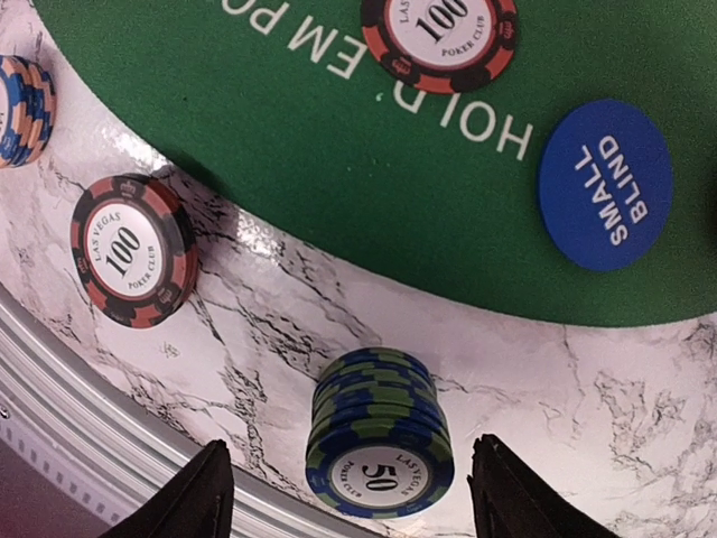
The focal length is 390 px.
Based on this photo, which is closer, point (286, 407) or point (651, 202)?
point (651, 202)

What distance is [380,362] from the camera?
10.9 cm

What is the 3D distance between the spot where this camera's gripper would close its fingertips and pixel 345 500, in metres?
0.01

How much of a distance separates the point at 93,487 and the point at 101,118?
20.0cm

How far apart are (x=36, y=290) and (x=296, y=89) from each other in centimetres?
12.9

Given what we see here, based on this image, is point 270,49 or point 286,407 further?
point 286,407

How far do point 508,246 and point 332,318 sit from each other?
0.06 meters

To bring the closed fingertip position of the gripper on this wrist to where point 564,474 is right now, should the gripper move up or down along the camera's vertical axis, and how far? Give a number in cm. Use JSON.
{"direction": "down", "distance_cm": 3.9}

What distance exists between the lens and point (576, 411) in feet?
0.40

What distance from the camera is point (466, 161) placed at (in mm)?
94

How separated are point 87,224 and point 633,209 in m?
0.15

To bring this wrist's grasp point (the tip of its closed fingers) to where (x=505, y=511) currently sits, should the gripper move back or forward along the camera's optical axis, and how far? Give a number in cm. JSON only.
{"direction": "back", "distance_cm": 2.3}

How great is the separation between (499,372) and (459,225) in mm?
52

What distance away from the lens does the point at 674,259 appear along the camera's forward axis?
0.319 feet

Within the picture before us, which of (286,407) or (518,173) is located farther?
(286,407)

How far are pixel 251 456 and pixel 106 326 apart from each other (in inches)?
2.94

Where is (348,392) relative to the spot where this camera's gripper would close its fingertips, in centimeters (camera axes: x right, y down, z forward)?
(-0.1, -1.8, 0.6)

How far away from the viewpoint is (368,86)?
89 millimetres

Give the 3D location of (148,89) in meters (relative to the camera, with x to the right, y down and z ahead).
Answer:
(-0.057, -0.050, 0.092)

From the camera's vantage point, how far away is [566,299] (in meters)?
0.10

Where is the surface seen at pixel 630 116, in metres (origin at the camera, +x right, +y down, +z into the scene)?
(0.078, -0.042, 0.082)

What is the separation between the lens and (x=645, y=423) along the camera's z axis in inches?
4.84

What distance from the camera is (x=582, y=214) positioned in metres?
0.09

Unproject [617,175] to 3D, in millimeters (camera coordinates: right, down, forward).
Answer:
(74, -25, 87)

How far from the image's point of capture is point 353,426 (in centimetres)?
8.7
